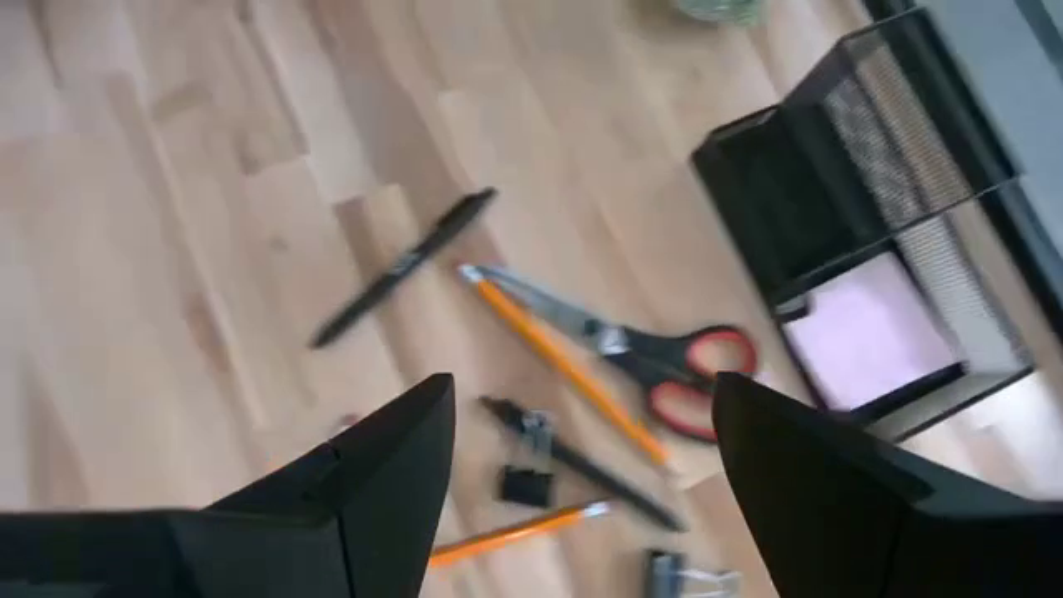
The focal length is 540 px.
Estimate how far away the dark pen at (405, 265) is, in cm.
32.7
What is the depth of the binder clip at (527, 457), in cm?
30.3
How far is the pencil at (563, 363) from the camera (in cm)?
32.6
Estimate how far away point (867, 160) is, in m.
0.29
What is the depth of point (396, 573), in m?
0.07
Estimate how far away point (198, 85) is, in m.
0.34
